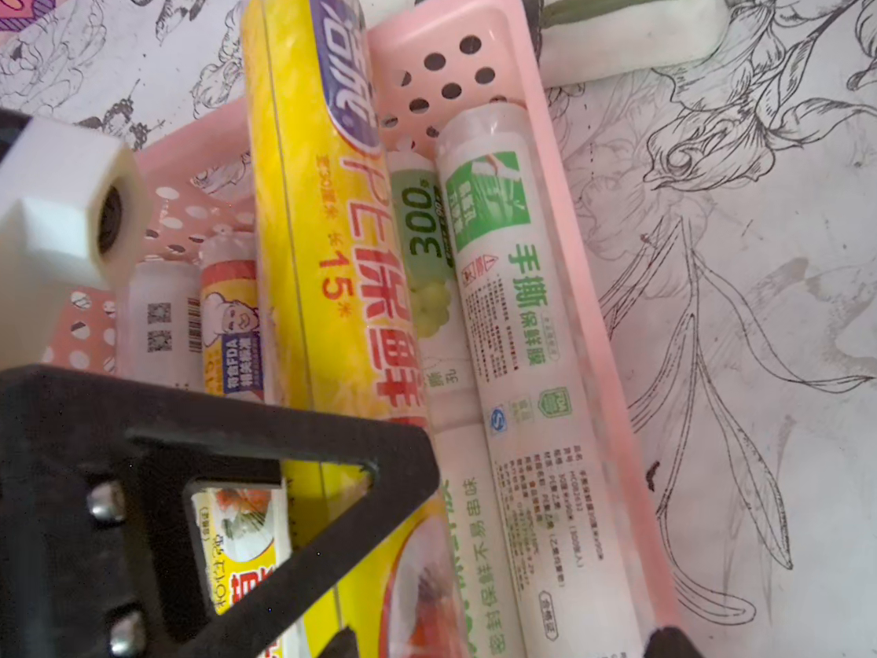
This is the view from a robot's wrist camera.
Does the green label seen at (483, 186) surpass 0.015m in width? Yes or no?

yes

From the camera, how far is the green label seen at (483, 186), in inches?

approx. 8.1in

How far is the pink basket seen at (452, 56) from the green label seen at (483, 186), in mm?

approx. 46mm

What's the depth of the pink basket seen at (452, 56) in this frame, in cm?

approx. 20.1cm

